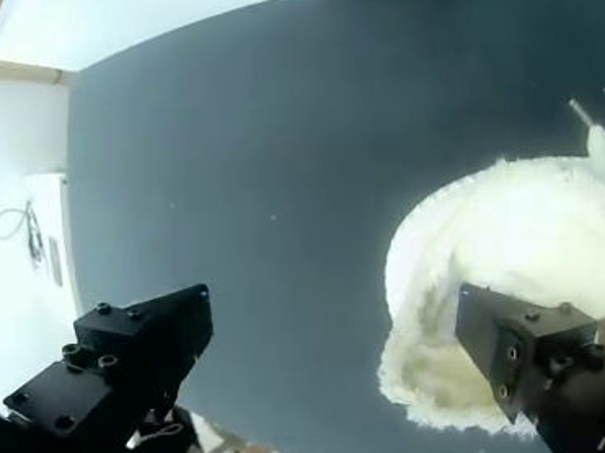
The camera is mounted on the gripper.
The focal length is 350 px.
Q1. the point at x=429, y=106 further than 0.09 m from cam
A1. Yes.

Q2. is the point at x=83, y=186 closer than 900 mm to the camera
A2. Yes.

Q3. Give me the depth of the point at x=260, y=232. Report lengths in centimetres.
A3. 22.7

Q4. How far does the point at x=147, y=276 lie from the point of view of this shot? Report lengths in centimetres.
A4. 30.9

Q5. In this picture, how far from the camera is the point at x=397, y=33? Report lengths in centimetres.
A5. 16.0

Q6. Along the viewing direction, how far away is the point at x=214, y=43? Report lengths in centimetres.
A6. 22.4

